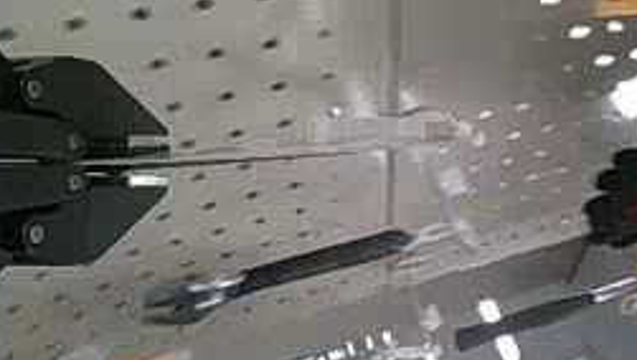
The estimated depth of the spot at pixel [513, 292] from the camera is 314.7cm.
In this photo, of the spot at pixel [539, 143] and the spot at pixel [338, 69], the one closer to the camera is the spot at pixel [338, 69].
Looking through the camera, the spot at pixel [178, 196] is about 36.4cm away.
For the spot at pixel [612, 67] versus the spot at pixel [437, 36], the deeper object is the spot at pixel [612, 67].
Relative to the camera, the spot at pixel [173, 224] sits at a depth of 38.2cm.
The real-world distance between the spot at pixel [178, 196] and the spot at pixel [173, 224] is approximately 2.7cm.
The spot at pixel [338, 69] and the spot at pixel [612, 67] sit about 20.6cm from each other.
